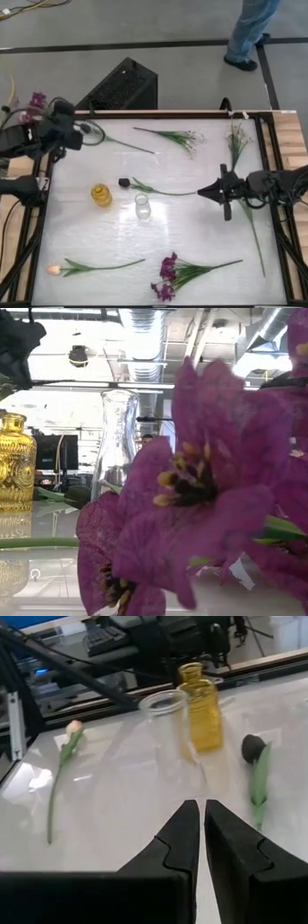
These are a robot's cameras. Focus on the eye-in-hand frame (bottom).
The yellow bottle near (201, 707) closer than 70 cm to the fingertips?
Yes.
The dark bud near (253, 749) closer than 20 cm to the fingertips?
No.
